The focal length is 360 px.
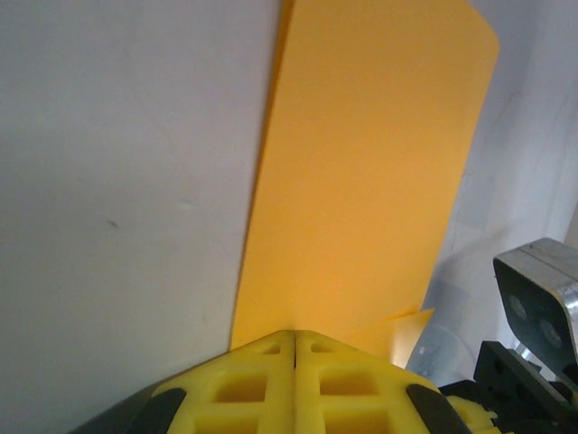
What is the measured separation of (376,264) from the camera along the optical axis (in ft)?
0.38

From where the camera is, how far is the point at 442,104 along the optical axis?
117mm

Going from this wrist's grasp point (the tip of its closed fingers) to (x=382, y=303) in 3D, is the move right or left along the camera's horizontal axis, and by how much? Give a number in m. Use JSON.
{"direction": "right", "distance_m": 0.032}

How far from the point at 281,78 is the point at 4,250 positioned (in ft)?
0.17

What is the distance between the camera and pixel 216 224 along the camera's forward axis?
2.61 inches

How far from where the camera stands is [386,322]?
13.3cm

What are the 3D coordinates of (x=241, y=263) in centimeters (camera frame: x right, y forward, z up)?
(-1.0, 7.4, -1.0)

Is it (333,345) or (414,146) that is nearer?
(333,345)

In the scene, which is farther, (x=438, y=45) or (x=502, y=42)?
(x=502, y=42)

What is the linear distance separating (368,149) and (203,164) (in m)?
0.05

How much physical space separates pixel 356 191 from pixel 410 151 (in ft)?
0.09

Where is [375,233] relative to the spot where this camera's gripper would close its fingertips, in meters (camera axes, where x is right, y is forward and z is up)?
(0.025, 0.015, 0.030)

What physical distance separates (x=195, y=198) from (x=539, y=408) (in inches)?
6.36

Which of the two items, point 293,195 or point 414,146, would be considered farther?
point 414,146

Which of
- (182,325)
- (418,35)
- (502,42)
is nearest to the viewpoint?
(182,325)

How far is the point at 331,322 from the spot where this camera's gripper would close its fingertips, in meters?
0.02

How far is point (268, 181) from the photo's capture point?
0.07m

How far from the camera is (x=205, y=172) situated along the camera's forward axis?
0.202 feet

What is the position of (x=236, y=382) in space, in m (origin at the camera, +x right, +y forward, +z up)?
(-0.011, 0.072, -0.034)

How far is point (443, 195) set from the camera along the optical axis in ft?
0.45

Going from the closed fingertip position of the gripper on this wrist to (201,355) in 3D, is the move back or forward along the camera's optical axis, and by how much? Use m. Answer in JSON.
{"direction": "back", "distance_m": 0.021}

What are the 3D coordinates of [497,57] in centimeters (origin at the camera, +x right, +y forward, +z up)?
(8.3, 14.0, 6.3)

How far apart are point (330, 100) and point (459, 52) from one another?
6.5 cm

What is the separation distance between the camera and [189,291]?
6.6cm

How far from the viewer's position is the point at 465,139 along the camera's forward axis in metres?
0.14

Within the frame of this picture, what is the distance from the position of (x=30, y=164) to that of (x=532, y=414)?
7.29 inches

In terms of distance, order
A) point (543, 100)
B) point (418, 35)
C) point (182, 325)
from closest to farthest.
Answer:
point (182, 325) → point (418, 35) → point (543, 100)
